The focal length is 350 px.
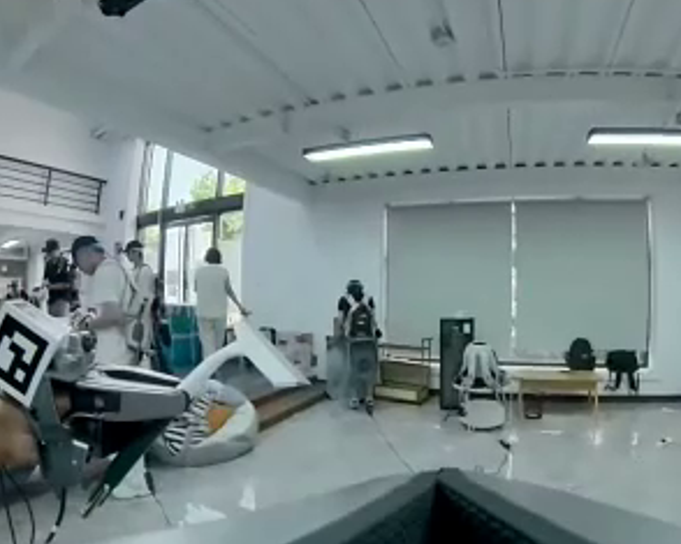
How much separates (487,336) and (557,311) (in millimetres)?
990

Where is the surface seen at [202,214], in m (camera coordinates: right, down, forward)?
(-2.723, -1.136, 7.010)

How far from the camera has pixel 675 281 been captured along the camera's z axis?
307.0 cm

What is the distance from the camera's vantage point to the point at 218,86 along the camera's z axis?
9.197 ft

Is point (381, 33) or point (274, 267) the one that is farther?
point (274, 267)

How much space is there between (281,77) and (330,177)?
2463mm

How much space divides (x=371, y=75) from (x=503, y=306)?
3.204 m

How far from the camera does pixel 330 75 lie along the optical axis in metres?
2.606

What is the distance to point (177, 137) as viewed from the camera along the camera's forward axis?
3.409m

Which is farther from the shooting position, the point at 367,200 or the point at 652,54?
the point at 367,200

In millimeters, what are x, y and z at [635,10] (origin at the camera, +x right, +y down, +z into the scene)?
(1549, -1580, 1290)

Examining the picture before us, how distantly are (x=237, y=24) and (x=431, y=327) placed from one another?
13.052 feet

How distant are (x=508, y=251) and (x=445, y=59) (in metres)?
2.781

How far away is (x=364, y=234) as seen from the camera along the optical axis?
5.073 meters

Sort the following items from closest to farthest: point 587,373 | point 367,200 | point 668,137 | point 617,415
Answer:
1. point 668,137
2. point 617,415
3. point 587,373
4. point 367,200

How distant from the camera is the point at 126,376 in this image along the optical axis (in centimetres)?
36.9

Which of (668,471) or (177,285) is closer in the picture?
(668,471)

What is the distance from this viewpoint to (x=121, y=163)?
7735 millimetres

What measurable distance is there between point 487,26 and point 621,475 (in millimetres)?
3284

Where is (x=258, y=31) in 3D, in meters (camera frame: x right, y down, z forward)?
(-0.600, -1.555, 2.127)

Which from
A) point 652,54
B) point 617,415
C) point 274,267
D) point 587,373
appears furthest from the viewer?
point 274,267

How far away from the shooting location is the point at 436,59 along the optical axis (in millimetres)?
2239

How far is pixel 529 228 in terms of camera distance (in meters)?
4.109
